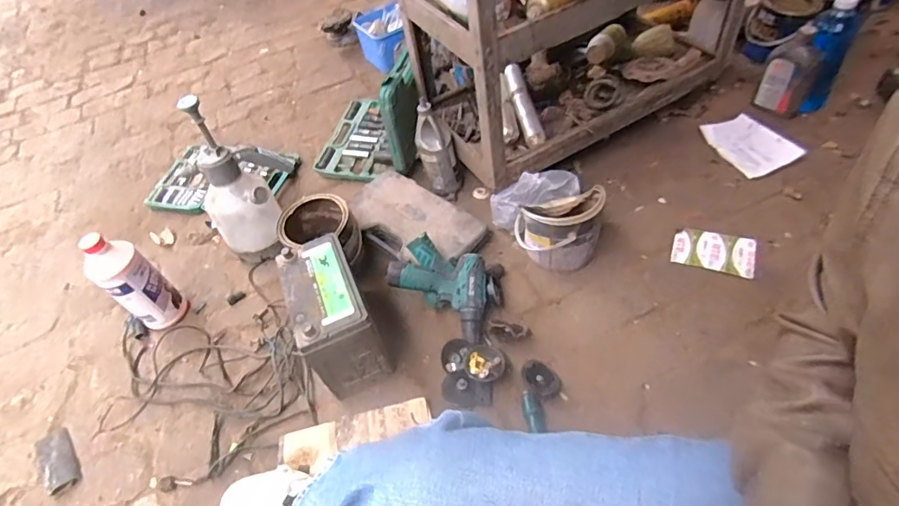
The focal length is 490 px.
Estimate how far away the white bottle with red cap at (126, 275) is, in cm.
98.7
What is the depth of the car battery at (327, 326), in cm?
91.6
